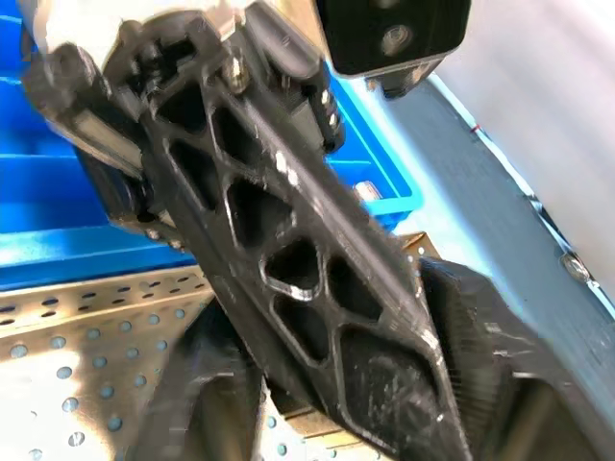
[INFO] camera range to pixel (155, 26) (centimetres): 6.9
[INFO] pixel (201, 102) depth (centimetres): 6.6
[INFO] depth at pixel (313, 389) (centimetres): 6.1
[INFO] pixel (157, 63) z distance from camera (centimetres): 6.8
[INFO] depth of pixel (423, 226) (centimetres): 39.3
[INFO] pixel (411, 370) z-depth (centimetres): 5.8
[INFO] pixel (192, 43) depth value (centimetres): 6.7
